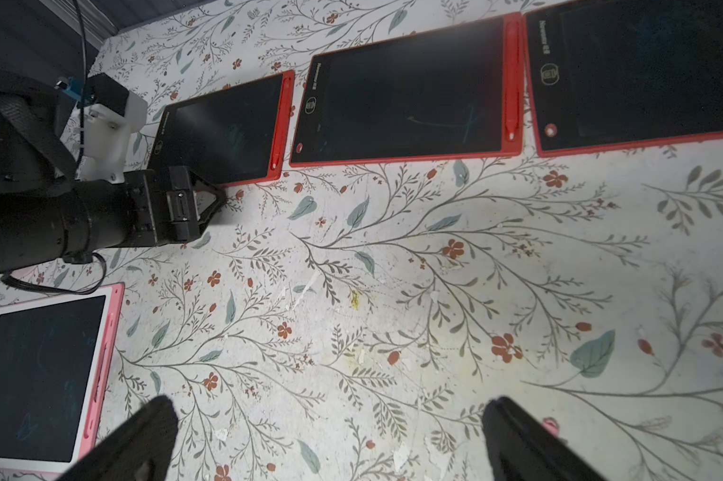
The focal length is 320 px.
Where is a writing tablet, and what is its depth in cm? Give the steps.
Pixel: (419, 96)
Endpoints: (303, 95), (524, 84)
Span in pixels = sqrt((524 - 303)**2 + (95 - 84)**2) = 221 px
True span ~ 22.0 cm
Depth = focal length * true span / span in pixels = 320 * 22.0 / 221 = 31.9 cm
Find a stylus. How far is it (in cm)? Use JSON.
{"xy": [511, 39], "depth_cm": 29.0}
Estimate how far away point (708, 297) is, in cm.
19.2
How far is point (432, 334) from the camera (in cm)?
24.4
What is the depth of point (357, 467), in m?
0.23
